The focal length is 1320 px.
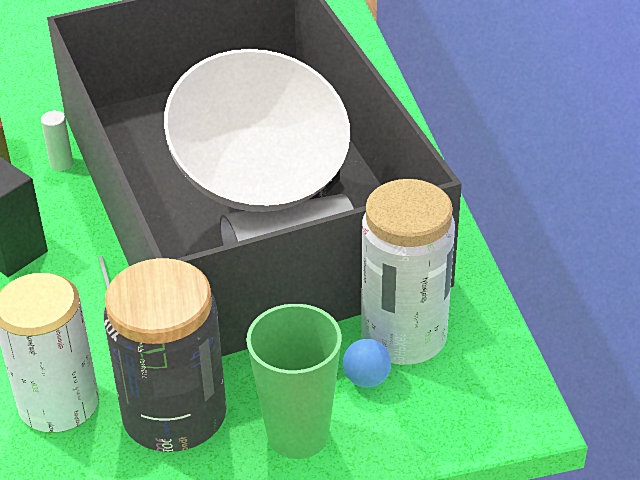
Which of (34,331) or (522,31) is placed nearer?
(34,331)

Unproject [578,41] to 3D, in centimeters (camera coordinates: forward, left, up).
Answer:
(159.7, -31.2, 23.9)

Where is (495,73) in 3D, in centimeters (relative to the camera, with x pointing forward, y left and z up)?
(192.6, -25.5, 24.2)

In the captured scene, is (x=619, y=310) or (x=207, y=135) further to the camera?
(x=619, y=310)

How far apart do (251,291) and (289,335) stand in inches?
3.00

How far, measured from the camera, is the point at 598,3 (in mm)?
1519

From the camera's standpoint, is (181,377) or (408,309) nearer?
(181,377)

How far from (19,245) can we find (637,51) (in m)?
0.696

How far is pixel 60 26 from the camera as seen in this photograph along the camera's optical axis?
1293 millimetres

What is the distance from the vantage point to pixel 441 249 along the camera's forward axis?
1025 mm

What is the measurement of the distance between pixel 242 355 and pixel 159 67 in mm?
384

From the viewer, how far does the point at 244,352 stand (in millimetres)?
1123

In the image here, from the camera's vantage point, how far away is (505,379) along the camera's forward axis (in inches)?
43.17

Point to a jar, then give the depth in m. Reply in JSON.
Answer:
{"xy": [165, 354], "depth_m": 0.963}

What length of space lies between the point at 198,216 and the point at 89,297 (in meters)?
0.137

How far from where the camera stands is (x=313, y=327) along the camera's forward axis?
1013mm

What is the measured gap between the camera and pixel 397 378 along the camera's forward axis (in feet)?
3.606

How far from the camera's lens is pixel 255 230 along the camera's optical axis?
1132 mm
